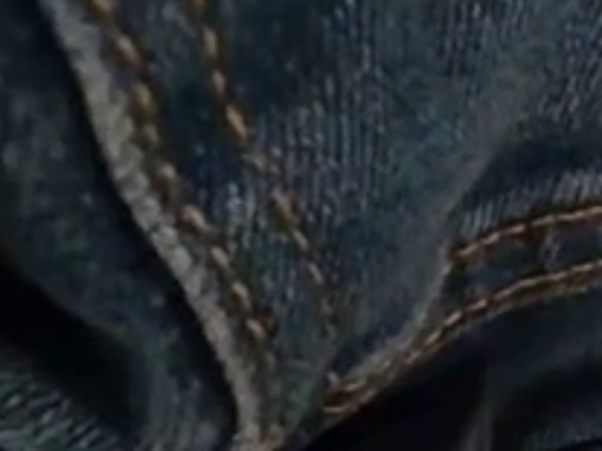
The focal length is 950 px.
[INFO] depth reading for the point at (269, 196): 7.8 cm
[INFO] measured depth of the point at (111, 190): 7.4 cm
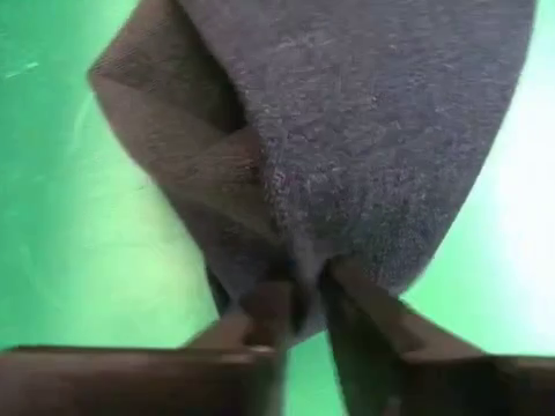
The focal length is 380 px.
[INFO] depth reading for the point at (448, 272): 18.0 cm
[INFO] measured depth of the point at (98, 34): 18.3 cm
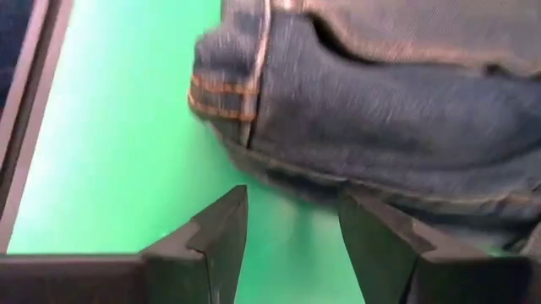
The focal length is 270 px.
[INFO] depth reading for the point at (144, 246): 13.2 cm
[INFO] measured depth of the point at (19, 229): 12.9 cm
